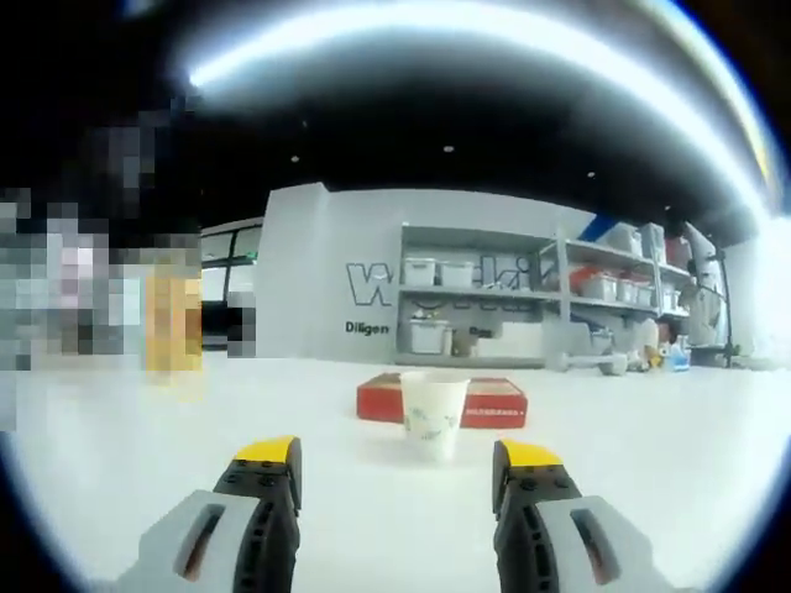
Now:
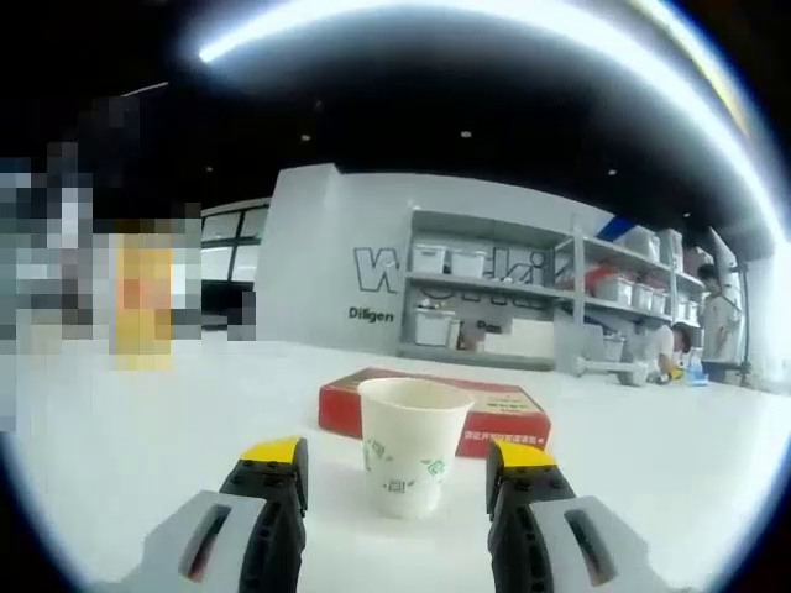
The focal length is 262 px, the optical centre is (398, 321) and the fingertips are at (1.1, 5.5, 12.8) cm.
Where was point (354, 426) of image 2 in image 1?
[389, 412]
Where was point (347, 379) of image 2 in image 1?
[374, 381]
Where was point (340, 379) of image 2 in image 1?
[369, 381]
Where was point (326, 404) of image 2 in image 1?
[363, 399]
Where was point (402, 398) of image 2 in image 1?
[435, 379]
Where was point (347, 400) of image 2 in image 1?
[381, 395]
